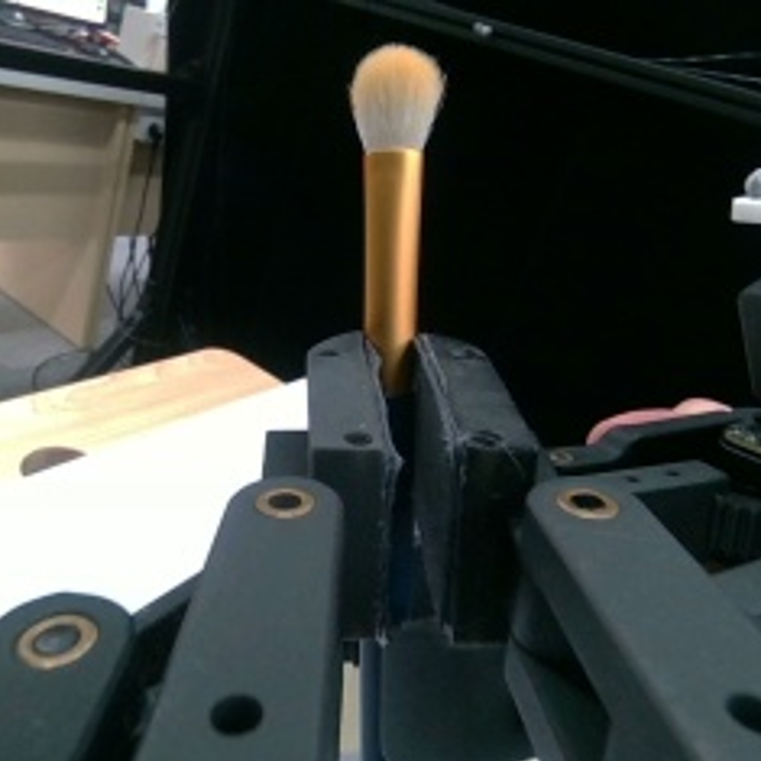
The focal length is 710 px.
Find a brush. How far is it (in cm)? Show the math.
Location: (399, 79)
Edge pixels: (396, 46), (396, 393)
Span in the image = 393 - 46 = 347 px
True span ≈ 5.5 cm
Distance = focal length · true span / span in the image = 710 · 5.5 / 347 = 11.3 cm
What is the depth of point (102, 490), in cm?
41.6
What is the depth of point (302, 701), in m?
0.049
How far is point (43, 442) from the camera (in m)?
0.473
